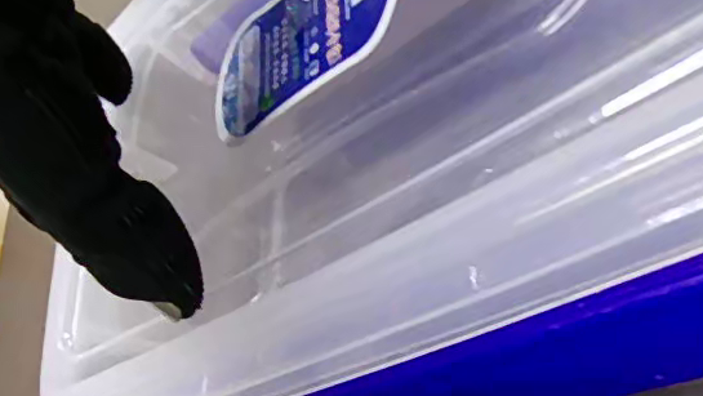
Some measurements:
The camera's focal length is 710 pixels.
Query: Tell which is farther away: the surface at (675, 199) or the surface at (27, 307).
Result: Seen from the camera, of the surface at (675, 199) and the surface at (27, 307) the further one is the surface at (27, 307).
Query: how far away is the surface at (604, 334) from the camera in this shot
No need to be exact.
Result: The camera is separated from the surface at (604, 334) by 10 centimetres.
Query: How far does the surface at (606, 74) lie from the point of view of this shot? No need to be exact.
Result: The estimated depth of the surface at (606, 74) from the camera is 17 centimetres.
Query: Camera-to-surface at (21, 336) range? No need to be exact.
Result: The estimated depth of the surface at (21, 336) from the camera is 35 centimetres.
